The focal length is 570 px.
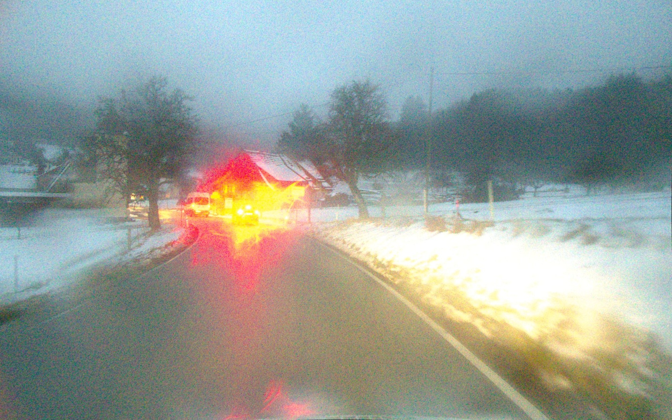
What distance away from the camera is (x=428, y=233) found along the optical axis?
52.4ft

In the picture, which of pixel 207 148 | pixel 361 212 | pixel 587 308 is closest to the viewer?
pixel 587 308

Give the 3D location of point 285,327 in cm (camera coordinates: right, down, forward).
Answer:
(-74, 151, 740)

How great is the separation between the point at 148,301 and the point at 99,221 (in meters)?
46.6

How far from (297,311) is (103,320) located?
2797 millimetres

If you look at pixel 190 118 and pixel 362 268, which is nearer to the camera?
pixel 362 268

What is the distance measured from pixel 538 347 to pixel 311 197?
35366mm

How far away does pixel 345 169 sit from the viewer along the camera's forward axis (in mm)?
28641

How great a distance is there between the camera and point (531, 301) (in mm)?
6883

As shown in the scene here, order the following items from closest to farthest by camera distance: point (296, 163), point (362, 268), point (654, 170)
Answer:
1. point (362, 268)
2. point (296, 163)
3. point (654, 170)

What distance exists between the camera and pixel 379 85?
29.2m

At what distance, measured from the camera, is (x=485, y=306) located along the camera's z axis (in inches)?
299

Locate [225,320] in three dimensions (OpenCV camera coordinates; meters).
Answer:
(-1.61, 1.50, 7.81)

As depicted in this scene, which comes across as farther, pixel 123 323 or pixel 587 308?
pixel 123 323

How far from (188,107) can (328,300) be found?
3794cm

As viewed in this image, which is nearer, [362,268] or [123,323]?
[123,323]

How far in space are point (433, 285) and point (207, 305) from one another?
152 inches

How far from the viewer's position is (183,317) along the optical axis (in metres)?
8.10

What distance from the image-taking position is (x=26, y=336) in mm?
7208

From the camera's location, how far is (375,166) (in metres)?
28.1

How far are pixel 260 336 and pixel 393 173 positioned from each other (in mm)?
25119

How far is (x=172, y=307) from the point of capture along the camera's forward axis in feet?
29.5

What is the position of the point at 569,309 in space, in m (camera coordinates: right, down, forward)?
(2.43, 1.05, 6.02)
